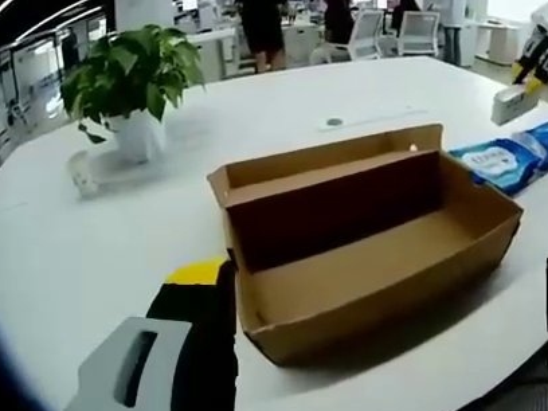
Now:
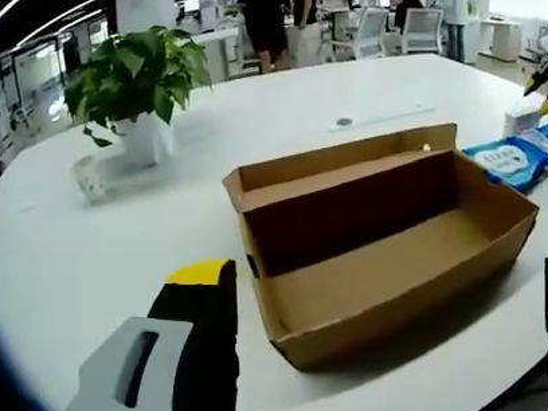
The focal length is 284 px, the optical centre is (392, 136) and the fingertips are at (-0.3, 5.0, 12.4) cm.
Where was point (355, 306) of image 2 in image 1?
[333, 301]
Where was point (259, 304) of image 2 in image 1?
[238, 297]
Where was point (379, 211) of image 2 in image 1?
[362, 209]
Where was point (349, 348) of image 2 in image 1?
[330, 343]
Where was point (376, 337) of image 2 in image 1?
[356, 333]
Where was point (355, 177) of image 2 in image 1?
[338, 176]
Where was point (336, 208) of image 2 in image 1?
[320, 206]
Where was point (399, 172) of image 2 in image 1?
[382, 171]
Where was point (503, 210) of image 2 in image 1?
[486, 211]
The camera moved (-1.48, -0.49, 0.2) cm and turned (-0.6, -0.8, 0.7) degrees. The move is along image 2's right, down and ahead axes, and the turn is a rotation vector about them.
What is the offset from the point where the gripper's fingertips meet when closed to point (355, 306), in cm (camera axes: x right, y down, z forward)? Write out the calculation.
In image 1: (333, 301)
Lens distortion: too large to triangulate
Depth: about 26.3 cm
Right of the camera: about -4.0 cm
Down from the camera: about 18.2 cm
Offset = (right, down, depth) - fingertips = (-4.0, 18.2, 26.3) - (-0.3, 5.0, 12.4) = (-3.7, 13.2, 13.9) cm
Is that point where the fingertips would close? no
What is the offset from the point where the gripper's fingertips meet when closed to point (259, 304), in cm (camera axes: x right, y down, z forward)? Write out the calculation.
In image 1: (238, 297)
Lens distortion: too large to triangulate
Depth: about 17.5 cm
Right of the camera: about -10.3 cm
Down from the camera: about 13.0 cm
Offset = (right, down, depth) - fingertips = (-10.3, 13.0, 17.5) - (-0.3, 5.0, 12.4) = (-10.0, 8.0, 5.1) cm
Is that point where the fingertips would close? no
